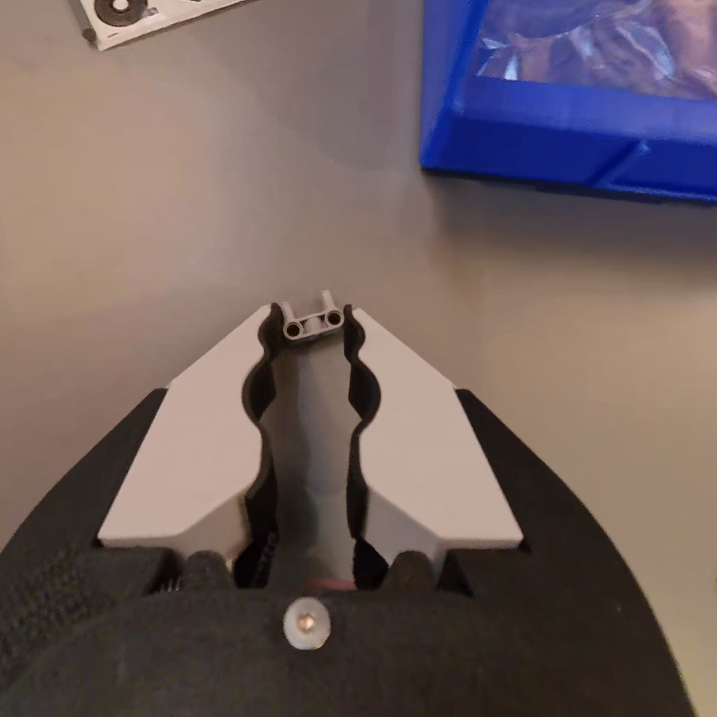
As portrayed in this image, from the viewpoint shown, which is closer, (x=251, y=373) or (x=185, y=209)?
(x=251, y=373)

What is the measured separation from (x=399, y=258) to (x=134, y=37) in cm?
15.3

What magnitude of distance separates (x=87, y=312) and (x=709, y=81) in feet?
0.804

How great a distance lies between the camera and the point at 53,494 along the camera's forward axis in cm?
6.4

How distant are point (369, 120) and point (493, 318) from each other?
0.333 feet

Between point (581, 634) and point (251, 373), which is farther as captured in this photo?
point (251, 373)

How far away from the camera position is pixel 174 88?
161 mm

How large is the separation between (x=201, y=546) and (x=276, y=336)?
2.91 inches

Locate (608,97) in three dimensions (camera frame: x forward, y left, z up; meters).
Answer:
(0.131, -0.075, 0.081)

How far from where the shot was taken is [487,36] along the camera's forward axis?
6.63 inches

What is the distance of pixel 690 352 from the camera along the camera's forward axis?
179 mm

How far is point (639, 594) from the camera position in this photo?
2.47 inches

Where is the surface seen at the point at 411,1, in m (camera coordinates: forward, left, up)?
(0.189, -0.024, 0.171)

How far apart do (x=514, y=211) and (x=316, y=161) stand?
8.8 cm

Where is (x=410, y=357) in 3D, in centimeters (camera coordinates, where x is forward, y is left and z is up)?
(10.8, -1.3, 0.1)

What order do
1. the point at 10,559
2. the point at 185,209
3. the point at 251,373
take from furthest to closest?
the point at 185,209 > the point at 251,373 > the point at 10,559

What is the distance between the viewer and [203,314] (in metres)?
0.147

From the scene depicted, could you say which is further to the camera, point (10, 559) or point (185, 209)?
point (185, 209)

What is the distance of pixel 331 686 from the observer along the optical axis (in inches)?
1.79

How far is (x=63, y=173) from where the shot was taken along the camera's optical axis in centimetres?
14.6

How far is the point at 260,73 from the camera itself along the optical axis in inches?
6.66

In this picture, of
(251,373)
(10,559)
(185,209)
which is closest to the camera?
(10,559)

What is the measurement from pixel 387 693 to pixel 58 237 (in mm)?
177
